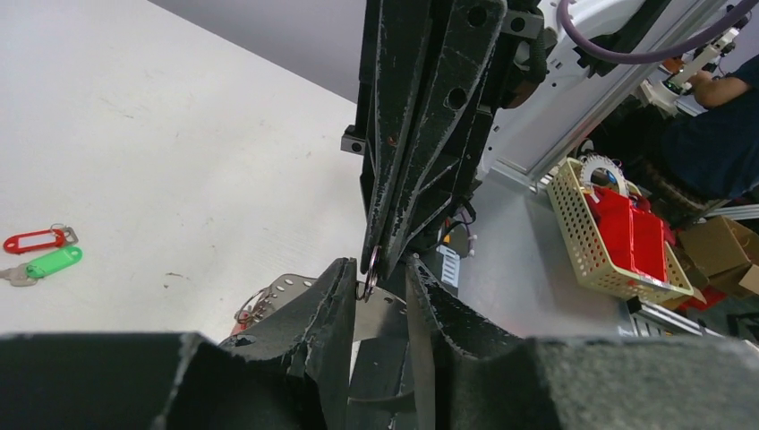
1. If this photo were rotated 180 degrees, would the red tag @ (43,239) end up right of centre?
Yes.
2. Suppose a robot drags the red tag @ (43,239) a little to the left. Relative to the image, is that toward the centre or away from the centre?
Away from the centre.
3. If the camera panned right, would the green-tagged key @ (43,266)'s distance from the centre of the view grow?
Yes.
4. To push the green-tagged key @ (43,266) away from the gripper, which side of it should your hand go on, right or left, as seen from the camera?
Right.
